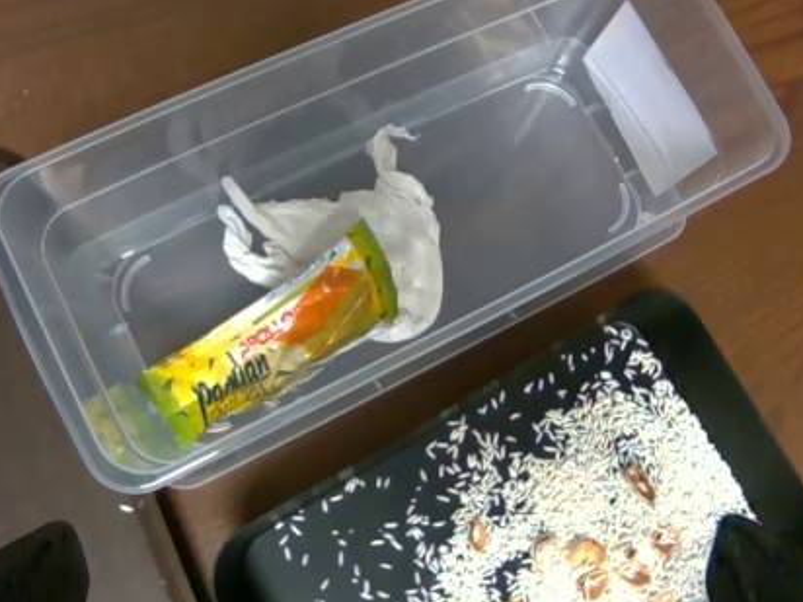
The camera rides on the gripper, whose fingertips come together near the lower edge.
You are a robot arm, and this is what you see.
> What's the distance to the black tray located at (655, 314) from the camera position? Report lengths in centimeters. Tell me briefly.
Roughly 35.7cm.
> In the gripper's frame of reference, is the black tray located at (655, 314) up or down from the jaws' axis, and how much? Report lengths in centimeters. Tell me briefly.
It's 6.2cm down.
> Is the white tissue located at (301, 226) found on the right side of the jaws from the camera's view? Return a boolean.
False
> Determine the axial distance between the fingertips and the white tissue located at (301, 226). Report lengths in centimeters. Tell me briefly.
About 24.2cm.
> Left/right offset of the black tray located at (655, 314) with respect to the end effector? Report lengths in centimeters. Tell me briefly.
Estimate: 15.2cm to the right.
